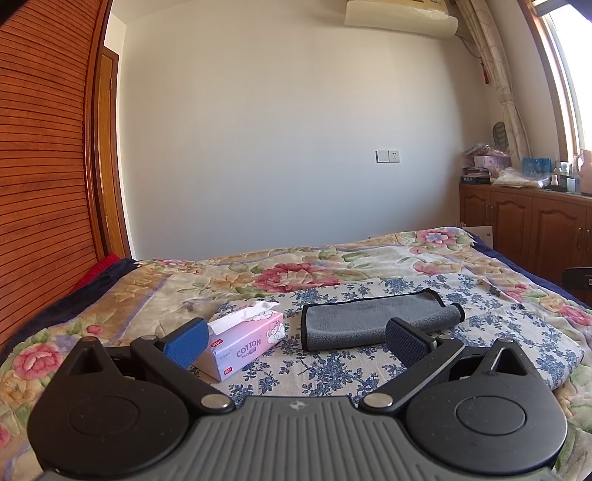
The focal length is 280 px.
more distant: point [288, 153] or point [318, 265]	point [288, 153]
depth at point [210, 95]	1.57 m
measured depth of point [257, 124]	1.65 m
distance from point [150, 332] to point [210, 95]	1.65 m
